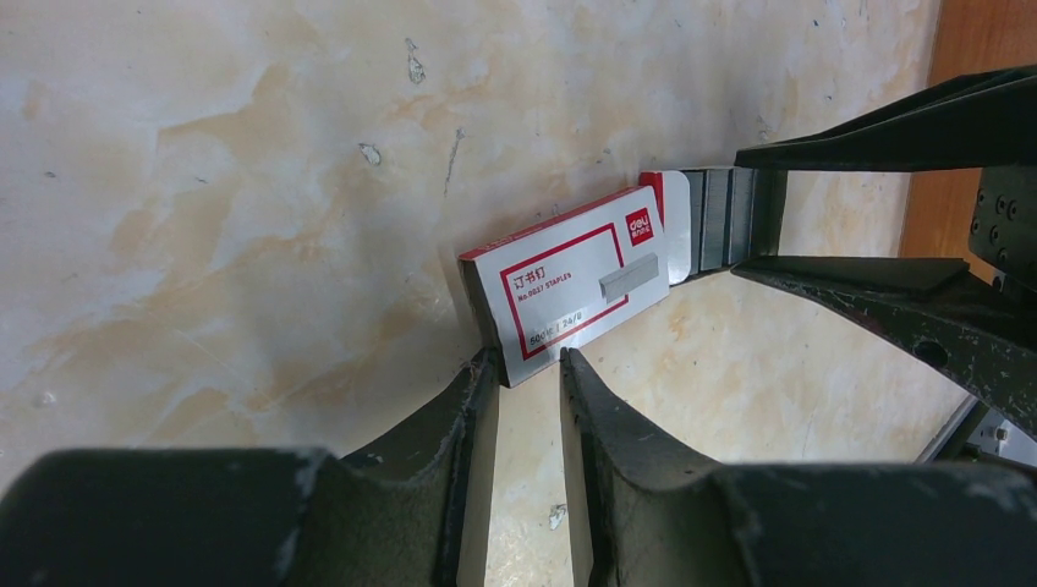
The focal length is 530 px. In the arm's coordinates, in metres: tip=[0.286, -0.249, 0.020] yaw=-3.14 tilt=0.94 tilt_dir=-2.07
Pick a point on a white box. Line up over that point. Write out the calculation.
White box: at (559, 280)
Spot straight below the gripper: (527, 362)
Error right in the image ≈ 0.009 m
Error up in the image ≈ 0.023 m
Image right, in the arm's axes = (cos(yaw), sin(yaw)) = (cos(-3.14), sin(-3.14)) = (-1.000, -0.002)
Image up, in the arm's axes = (-sin(yaw), cos(yaw)) = (0.002, -1.000)
Move = error right × image right + error up × image up = 0.009 × (-1.000, -0.002) + 0.023 × (0.002, -1.000) = (-0.009, -0.023) m
New position = tip + move = (0.286, -0.249) + (-0.009, -0.023) = (0.277, -0.272) m
Distance to move = √((-0.009)² + (-0.023)²) = 0.025 m
Lined up to begin with (within 0.02 m)? 0.025 ≥ 0.02, so no
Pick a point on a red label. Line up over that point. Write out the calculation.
Red label: at (638, 220)
Spot straight below the gripper: (527, 362)
Error right in the image ≈ 0.040 m
Error up in the image ≈ 0.041 m
Image right, in the arm's axes = (cos(yaw), sin(yaw)) = (cos(-3.14), sin(-3.14)) = (-1.000, -0.002)
Image up, in the arm's axes = (-sin(yaw), cos(yaw)) = (0.002, -1.000)
Move = error right × image right + error up × image up = 0.040 × (-1.000, -0.002) + 0.041 × (0.002, -1.000) = (-0.040, -0.041) m
New position = tip + move = (0.286, -0.249) + (-0.040, -0.041) = (0.246, -0.290) m
Distance to move = √((-0.040)² + (-0.041)²) = 0.057 m
Lined up to begin with (within 0.02 m)? 0.057 ≥ 0.02, so no
